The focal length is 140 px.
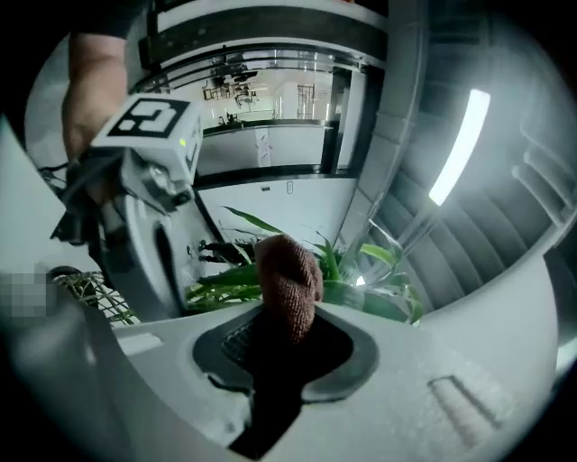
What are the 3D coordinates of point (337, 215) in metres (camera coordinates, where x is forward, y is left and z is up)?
(3.289, -1.194, 0.394)

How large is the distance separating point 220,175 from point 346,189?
2633mm

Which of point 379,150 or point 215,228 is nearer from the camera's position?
point 379,150

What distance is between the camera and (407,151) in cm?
143.1

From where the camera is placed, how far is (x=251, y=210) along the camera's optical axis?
9.189ft

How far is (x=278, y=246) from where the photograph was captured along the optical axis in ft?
0.312

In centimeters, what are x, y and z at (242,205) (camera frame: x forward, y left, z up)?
(266.3, 95.9, 52.3)

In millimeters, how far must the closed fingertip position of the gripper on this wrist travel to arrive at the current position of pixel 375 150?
2406

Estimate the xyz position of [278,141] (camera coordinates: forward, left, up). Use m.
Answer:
(2.075, 0.203, 1.534)

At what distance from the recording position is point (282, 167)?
2.440 metres

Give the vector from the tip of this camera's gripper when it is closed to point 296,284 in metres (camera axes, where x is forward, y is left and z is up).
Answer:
(-0.022, -0.011, 0.018)

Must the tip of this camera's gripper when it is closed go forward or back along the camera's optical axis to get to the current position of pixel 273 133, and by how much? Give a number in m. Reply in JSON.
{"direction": "forward", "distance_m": 1.847}

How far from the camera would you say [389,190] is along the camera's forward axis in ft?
6.439

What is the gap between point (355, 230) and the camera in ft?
8.543

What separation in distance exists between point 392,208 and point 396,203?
0.124 metres

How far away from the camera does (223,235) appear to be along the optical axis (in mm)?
2994

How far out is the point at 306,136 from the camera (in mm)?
2084

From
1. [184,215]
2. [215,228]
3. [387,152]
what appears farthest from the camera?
[215,228]

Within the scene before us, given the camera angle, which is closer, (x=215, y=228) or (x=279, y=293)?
(x=279, y=293)

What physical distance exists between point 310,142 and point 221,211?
221.8 centimetres

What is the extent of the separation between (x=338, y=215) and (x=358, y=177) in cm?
103.8

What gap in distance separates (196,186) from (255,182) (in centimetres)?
112.3

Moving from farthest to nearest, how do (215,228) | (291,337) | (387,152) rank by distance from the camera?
(215,228)
(387,152)
(291,337)

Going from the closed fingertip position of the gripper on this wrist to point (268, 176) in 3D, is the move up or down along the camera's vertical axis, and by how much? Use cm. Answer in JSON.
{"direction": "up", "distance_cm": 105.1}

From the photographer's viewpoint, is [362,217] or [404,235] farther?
[362,217]

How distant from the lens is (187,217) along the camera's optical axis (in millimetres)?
2120

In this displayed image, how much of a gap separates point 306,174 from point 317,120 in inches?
38.25
